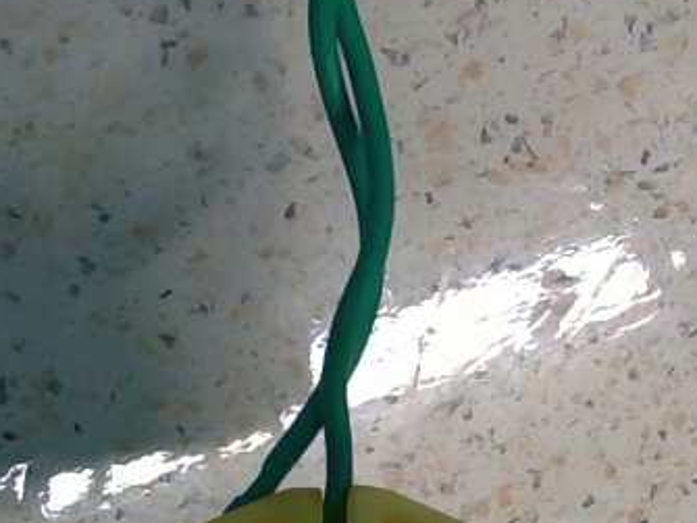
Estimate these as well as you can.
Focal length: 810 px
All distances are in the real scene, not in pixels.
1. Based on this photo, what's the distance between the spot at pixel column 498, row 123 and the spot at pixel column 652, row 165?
2.8 cm.
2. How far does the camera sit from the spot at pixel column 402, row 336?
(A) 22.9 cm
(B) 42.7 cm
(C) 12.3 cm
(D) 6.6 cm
C
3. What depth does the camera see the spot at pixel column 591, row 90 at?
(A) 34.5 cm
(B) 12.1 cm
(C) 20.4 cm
B
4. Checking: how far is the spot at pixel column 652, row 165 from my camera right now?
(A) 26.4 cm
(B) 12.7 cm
B
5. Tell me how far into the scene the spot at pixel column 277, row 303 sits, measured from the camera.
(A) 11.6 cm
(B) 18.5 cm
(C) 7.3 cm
A
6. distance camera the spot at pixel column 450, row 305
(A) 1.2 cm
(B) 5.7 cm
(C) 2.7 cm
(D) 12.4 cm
D
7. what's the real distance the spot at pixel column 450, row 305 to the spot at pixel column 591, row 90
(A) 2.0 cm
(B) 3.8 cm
B
